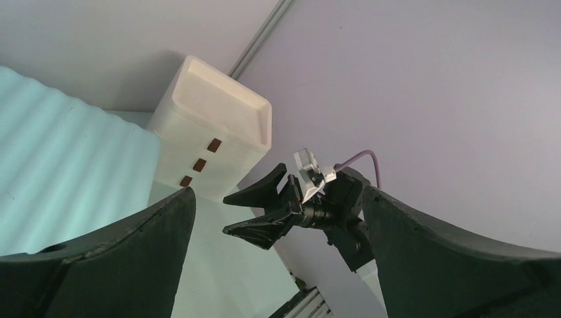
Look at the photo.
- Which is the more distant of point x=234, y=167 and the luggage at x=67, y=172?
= point x=234, y=167
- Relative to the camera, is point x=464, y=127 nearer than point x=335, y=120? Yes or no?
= Yes.
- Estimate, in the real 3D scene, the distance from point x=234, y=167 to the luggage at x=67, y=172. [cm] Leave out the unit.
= 41.8
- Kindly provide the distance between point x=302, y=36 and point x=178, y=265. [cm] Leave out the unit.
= 85.1
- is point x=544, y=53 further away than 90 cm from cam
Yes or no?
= No.
